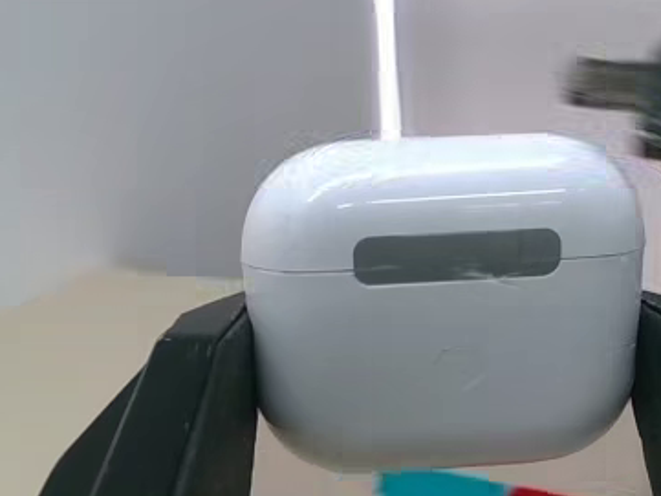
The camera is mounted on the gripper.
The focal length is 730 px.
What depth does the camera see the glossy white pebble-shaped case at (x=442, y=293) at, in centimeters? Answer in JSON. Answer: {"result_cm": 8.6}
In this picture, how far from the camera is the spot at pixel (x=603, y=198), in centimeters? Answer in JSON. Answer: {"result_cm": 8.5}
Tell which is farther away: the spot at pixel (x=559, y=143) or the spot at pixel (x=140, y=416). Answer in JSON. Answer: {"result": "spot at pixel (x=559, y=143)"}
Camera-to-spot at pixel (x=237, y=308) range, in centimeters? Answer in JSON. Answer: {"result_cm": 9.6}
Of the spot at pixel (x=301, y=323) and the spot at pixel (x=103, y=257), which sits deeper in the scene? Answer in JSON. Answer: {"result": "spot at pixel (x=103, y=257)"}
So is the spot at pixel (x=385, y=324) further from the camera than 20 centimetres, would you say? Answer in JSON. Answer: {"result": false}
